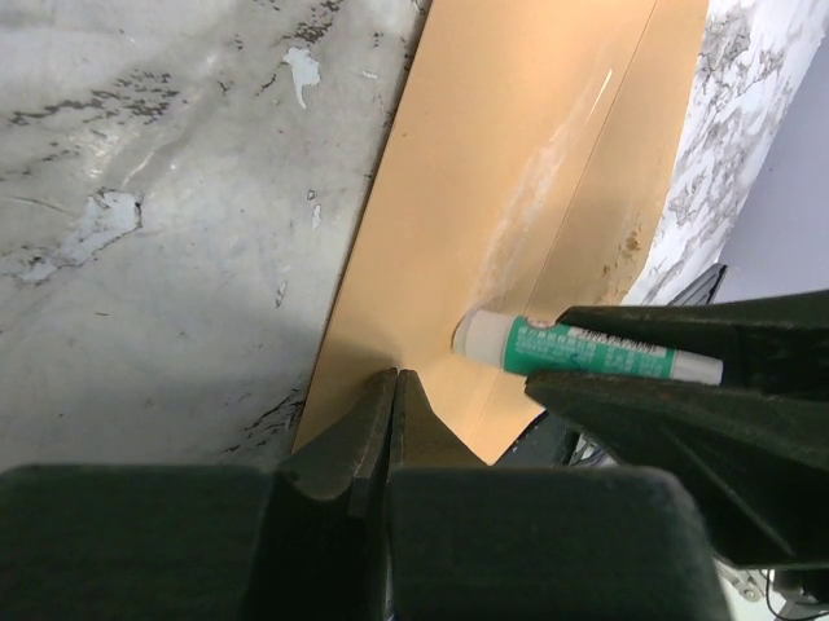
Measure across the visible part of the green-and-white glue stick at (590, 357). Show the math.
Real size ≈ 7.6 cm
Edge pixels: (457, 333), (719, 382)
Size in the image = √((719 - 457)² + (382 - 333)²) = 267 px
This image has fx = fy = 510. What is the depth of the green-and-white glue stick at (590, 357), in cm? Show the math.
Distance from the camera = focal length × real size / size in the image = 510 × 7.6 / 267 = 14.5 cm
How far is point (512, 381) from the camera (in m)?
0.226
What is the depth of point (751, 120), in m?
0.404
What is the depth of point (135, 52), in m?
0.067
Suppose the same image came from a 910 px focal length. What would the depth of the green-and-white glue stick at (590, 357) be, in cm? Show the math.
Distance from the camera = focal length × real size / size in the image = 910 × 7.6 / 267 = 25.9 cm
